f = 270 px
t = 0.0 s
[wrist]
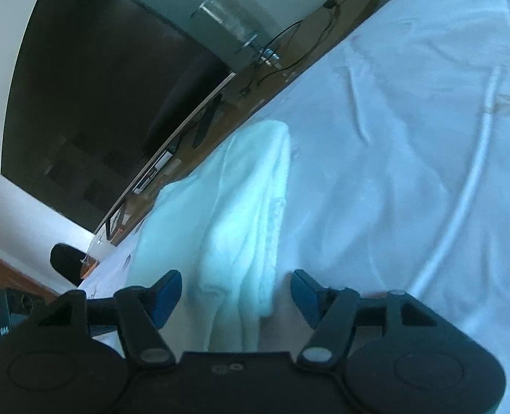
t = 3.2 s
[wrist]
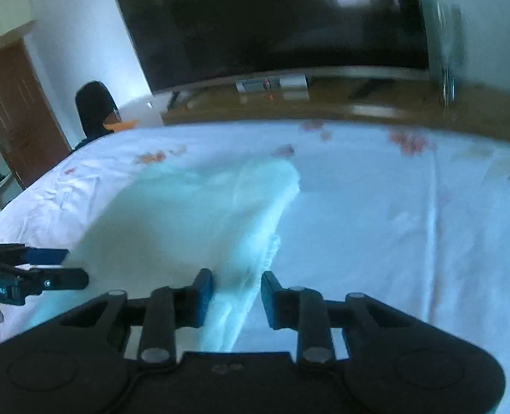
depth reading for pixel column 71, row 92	212.0 cm.
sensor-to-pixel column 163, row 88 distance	114.7 cm.
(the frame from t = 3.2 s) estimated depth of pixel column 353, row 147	31.5 cm.
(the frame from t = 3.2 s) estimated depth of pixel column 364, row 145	31.3 cm.
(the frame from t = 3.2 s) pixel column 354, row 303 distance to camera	8.4 cm.
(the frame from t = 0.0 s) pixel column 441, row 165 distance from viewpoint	10.9 cm.
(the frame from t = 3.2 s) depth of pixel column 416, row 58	56.3 cm.
